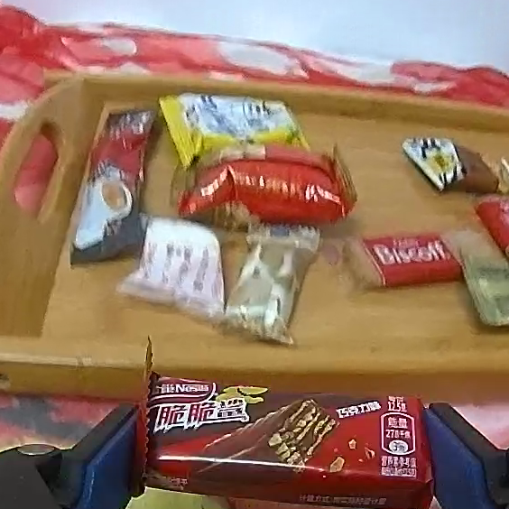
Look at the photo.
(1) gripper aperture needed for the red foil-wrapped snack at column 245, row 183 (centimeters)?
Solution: 4.0 cm
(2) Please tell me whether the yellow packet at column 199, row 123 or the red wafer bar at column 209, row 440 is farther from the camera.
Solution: Farther: the yellow packet
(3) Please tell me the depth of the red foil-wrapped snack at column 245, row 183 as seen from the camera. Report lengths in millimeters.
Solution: 317 mm.
